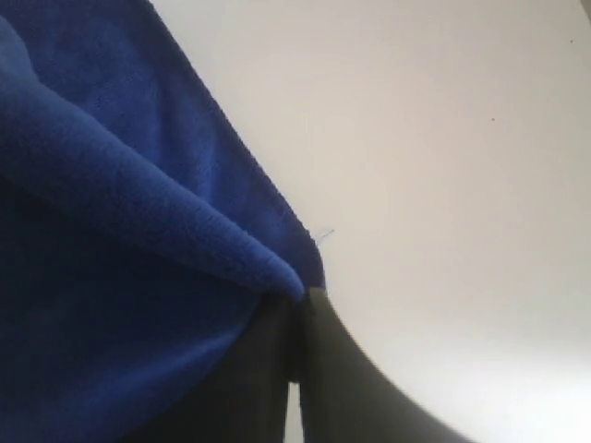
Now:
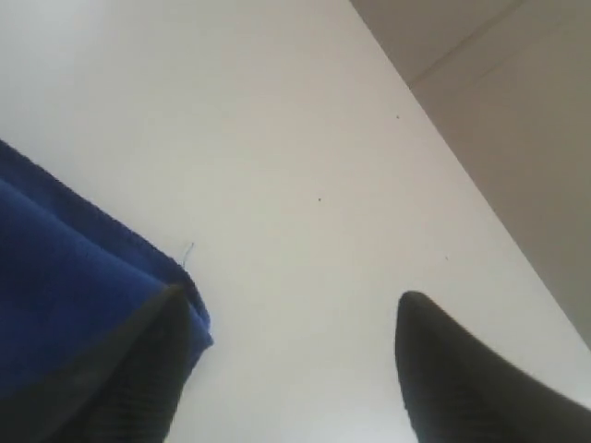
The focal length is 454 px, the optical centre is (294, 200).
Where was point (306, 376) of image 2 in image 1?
[467, 272]
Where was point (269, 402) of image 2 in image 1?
[437, 288]
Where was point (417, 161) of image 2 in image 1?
[581, 86]
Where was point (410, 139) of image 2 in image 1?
[576, 62]
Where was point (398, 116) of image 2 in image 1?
[567, 36]
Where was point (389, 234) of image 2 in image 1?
[548, 157]
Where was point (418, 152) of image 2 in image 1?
[583, 77]
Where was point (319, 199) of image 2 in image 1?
[489, 113]
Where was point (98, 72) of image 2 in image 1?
out of view
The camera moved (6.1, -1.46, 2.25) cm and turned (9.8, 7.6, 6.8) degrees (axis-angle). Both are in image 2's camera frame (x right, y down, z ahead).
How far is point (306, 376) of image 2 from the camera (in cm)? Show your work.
Same point in image 1: (467, 272)
Lens distortion: small
Without the rotation = (467, 272) rotated by (-9.8, -7.6, -6.8) degrees = (418, 332)
Disparity in x = 418 - 306 = 112 px
Pixels from centre = 418 - 294 = 124 px
Depth = (focal length · move right - pixels from centre · move ahead) / disparity = (454 · 6.1 - 124 · 2.25) / 112 = (2769.4 - 279) / 112 = 2490.4 / 112 = 22.2 cm
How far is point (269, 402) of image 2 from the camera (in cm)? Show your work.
Same point in image 1: (437, 288)
Lens distortion: small
Without the rotation = (437, 288) rotated by (-9.8, -7.6, -6.8) degrees = (392, 353)
Disparity in x = 392 - 269 = 123 px
Pixels from centre = 392 - 294 = 98 px
Depth = (focal length · move right - pixels from centre · move ahead) / disparity = (454 · 6.1 - 98 · 2.25) / 123 = (2769.4 - 220.5) / 123 = 2548.9 / 123 = 20.7 cm
